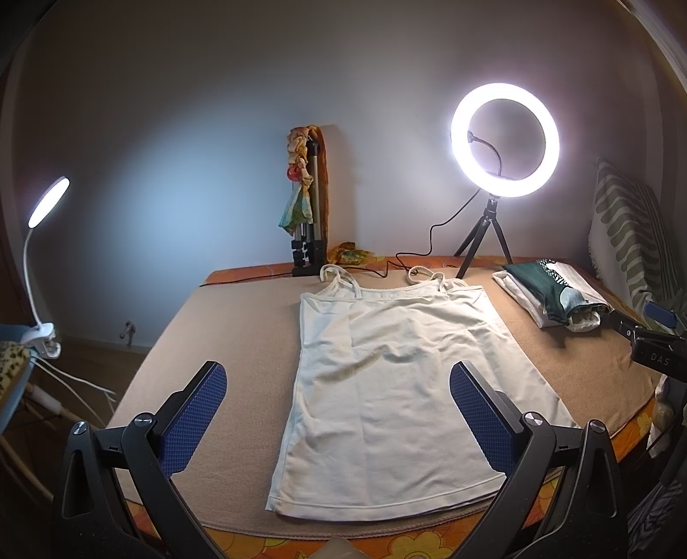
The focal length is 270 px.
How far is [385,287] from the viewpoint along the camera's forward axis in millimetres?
550

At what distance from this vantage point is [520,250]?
698 mm

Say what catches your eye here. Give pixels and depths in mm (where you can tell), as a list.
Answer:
- scarf [307,205]: 553 mm
- tan blanket [240,336]: 429 mm
- clip lamp [44,205]

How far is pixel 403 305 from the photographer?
1.563ft

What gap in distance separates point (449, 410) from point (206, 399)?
0.286 m

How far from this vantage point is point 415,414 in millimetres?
276

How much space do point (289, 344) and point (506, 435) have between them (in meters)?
0.382

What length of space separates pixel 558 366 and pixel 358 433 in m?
0.345

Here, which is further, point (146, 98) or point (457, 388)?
point (146, 98)

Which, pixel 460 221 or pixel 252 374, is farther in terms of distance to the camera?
pixel 460 221

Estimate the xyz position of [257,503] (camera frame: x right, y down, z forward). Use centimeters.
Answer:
(-8.5, 22.2, 18.3)

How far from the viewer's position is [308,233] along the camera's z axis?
600 mm

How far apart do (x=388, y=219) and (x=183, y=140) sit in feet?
1.861

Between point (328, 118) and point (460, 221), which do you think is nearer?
point (328, 118)

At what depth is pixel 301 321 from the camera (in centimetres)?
45.0

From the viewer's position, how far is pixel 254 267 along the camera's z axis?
67.6cm

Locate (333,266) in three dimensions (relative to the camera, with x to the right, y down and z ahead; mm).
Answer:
(-22, -30, 595)

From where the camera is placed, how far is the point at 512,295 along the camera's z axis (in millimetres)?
488
